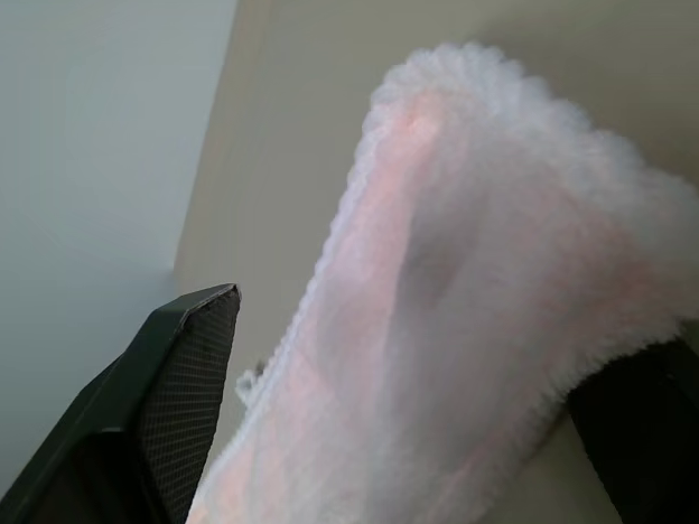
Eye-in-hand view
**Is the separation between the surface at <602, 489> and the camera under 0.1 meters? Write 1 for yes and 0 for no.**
1

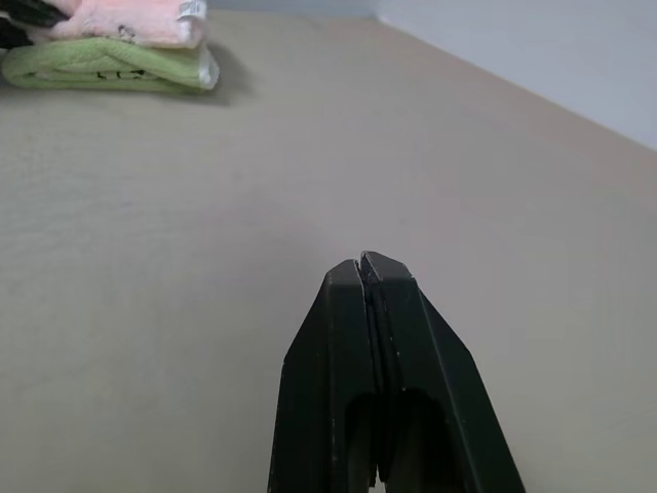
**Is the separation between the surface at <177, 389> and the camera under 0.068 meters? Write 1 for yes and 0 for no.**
0

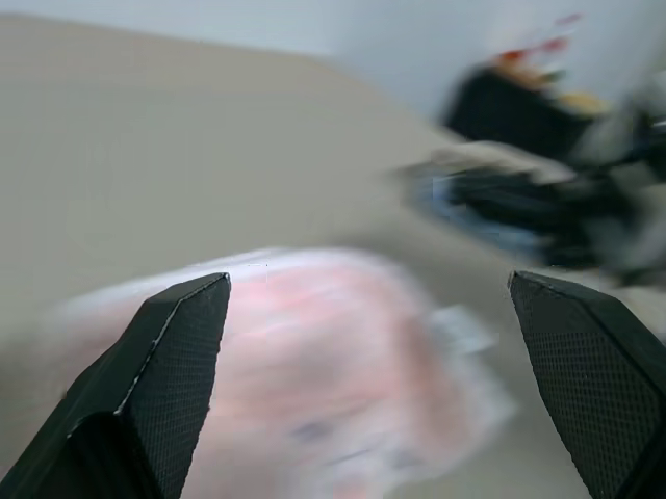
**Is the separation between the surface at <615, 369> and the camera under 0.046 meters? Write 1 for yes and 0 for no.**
0

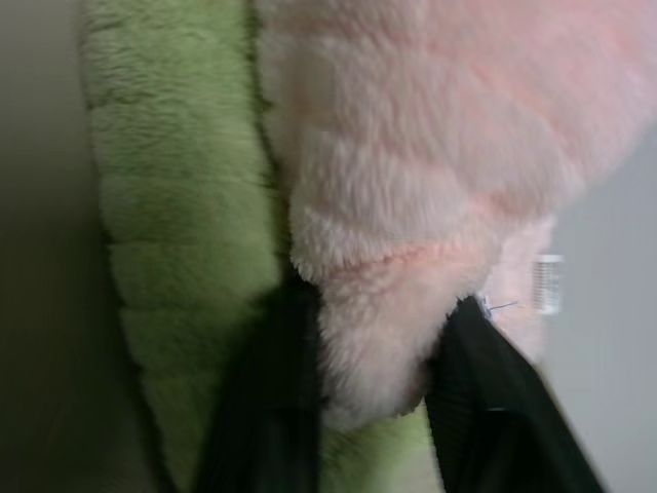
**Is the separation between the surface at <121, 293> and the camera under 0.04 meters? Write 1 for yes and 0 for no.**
0

